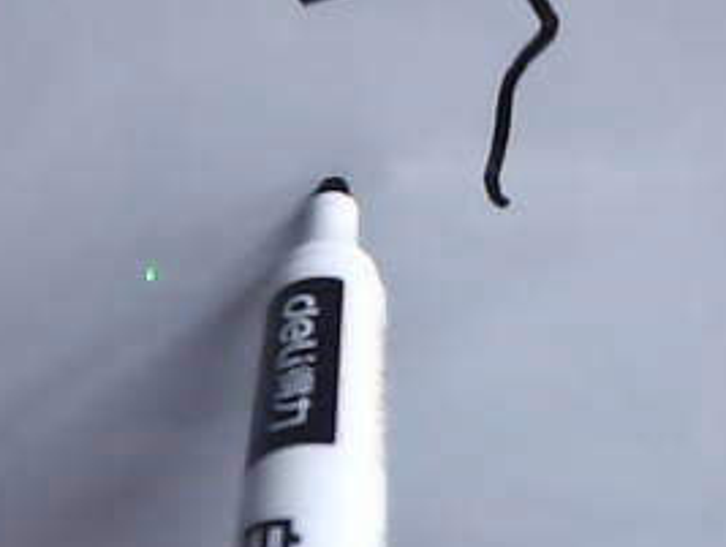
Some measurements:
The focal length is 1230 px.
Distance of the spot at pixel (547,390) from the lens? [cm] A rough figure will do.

17

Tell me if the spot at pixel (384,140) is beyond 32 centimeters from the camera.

No

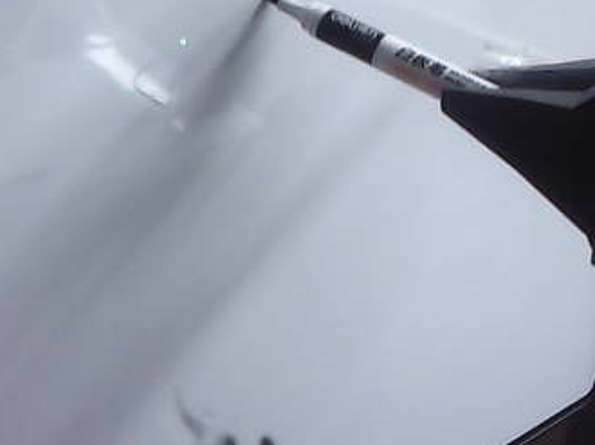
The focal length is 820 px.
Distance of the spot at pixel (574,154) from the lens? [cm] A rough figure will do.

28

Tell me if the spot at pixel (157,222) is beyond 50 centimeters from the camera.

No

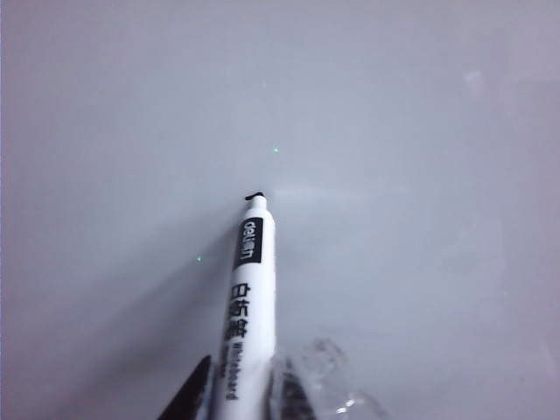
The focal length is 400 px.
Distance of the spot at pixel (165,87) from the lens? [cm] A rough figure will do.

18

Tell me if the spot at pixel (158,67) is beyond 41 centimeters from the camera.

No

